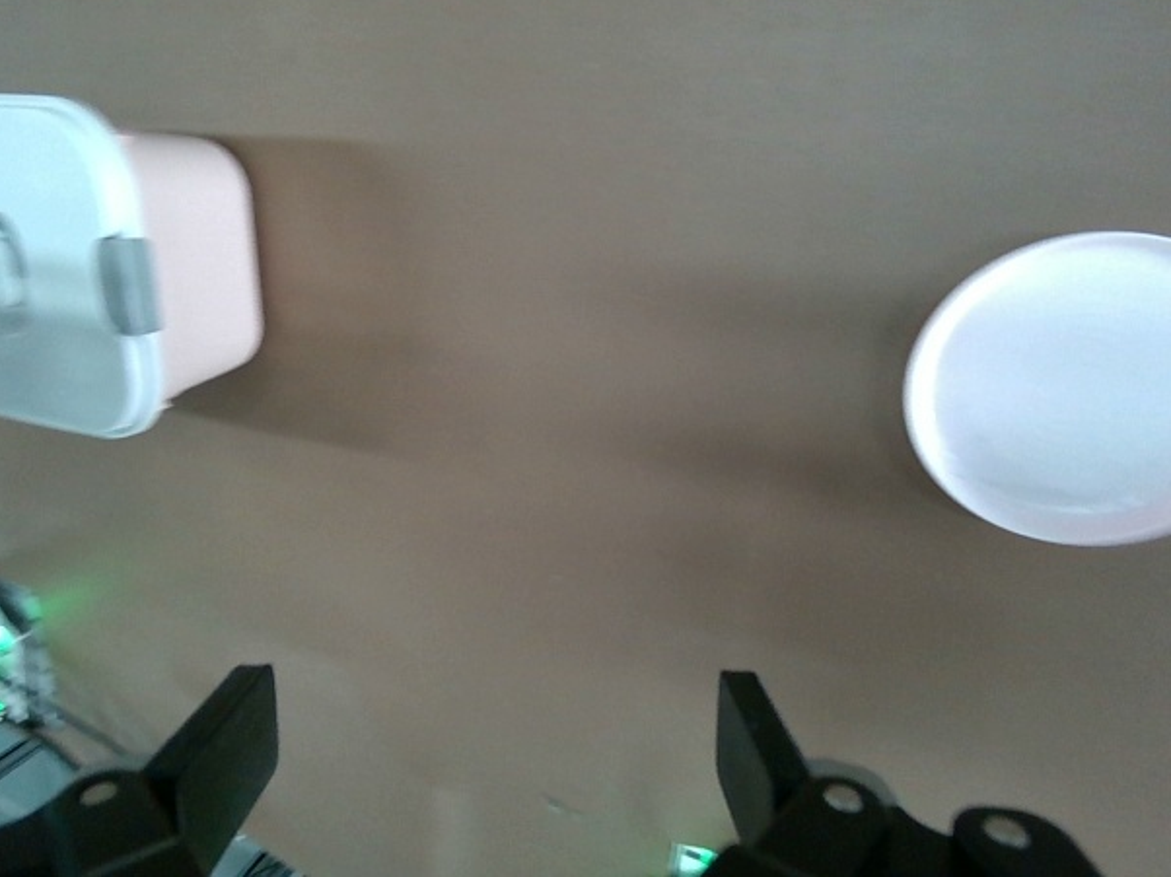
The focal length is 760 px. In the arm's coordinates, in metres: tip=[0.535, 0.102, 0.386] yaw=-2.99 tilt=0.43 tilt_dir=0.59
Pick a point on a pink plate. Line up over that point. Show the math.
Pink plate: pixel (1055, 387)
Spot straight below the gripper: (753, 342)
Error right in the image ≈ 0.178 m
Error up in the image ≈ -0.015 m
Image right, in the arm's axes = (cos(yaw), sin(yaw)) = (cos(-2.99), sin(-2.99)) = (-0.989, -0.151)
Image up, in the arm's axes = (-sin(yaw), cos(yaw)) = (0.151, -0.989)
Move = error right × image right + error up × image up = 0.178 × (-0.989, -0.151) + (-0.015) × (0.151, -0.989) = (-0.178, -0.012) m
Goal = tip + move = (0.535, 0.102) + (-0.178, -0.012) = (0.357, 0.090) m
Distance to move = √((-0.178)² + (-0.012)²) = 0.178 m
Lined up before moving (within 0.02 m)? 0.178 ≥ 0.02, so no
